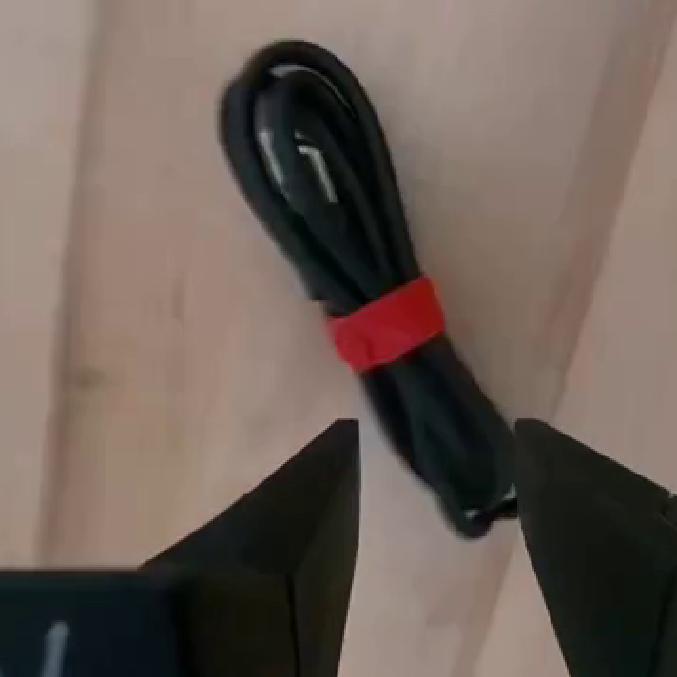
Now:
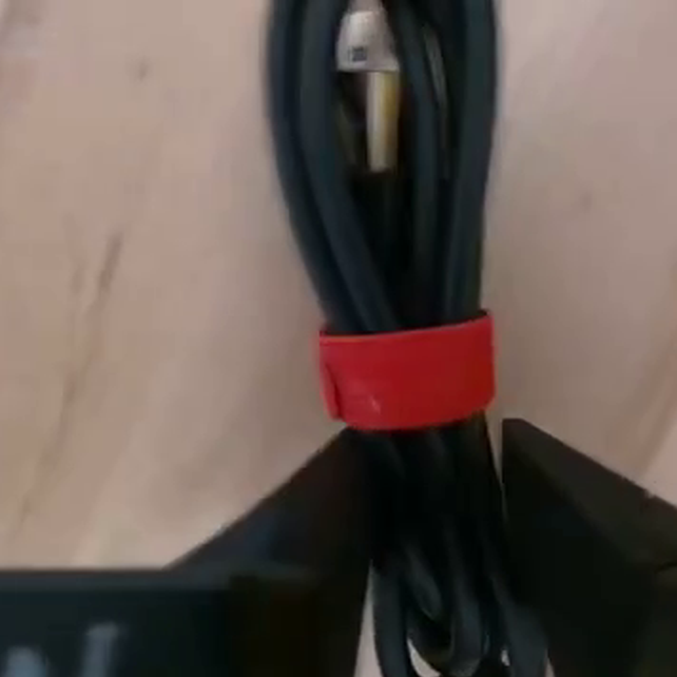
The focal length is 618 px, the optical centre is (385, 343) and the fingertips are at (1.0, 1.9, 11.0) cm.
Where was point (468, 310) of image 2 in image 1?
[409, 274]
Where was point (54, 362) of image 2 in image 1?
[157, 366]
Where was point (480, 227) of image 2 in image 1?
[404, 220]
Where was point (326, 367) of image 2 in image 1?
[335, 340]
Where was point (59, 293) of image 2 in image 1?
[152, 322]
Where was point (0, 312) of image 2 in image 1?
[118, 342]
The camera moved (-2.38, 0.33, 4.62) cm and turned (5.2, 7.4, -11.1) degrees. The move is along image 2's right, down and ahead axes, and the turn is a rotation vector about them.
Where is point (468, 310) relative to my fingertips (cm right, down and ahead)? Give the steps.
Same point in image 1: (409, 274)
Lens distortion: small
With the camera's turn undone = (409, 274) rotated by (-5.2, -7.4, 11.1) degrees = (337, 328)
Disparity in x = 337 - 468 = -131 px
Pixels from centre = 337 - 385 = -48 px
Depth = (focal length * move right - pixels from centre * move ahead) / disparity = (618 * (-2.38) - (-48) * 4.62) / (-131) = (-1470.84 - (-221.76)) / (-131) = -1249.08 / (-131) = 9.5 cm
Right of the camera = (x - centre x) * depth / focal length = (468 - 385) * 9.5 / 618 = 1.3 cm
Down from the camera = (y - centre y) * depth / focal length = (310 - 343) * 9.5 / 618 = -0.5 cm
Offset = (right, down, depth) - fingertips = (1.3, -0.5, 9.5) - (1.0, 1.9, 11.0) = (0.3, -2.4, -1.5) cm
Between the fingers? no
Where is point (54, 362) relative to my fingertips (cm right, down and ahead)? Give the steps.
Same point in image 1: (157, 366)
Lens distortion: small
With the camera's turn undone = (157, 366) rotated by (-5.2, -7.4, 11.1) degrees = (55, 370)
Disparity in y = 370 - 362 = 8 px, too small to triangulate
Estimated depth: about 10.2 cm
Right of the camera = (x - centre x) * depth / focal length = (54 - 385) * 10.2 / 618 = -5.5 cm
Down from the camera = (y - centre y) * depth / focal length = (362 - 343) * 10.2 / 618 = 0.3 cm
Offset = (right, down, depth) - fingertips = (-5.5, 0.3, 10.2) - (1.0, 1.9, 11.0) = (-6.5, -1.6, -0.8) cm
Between the fingers? no
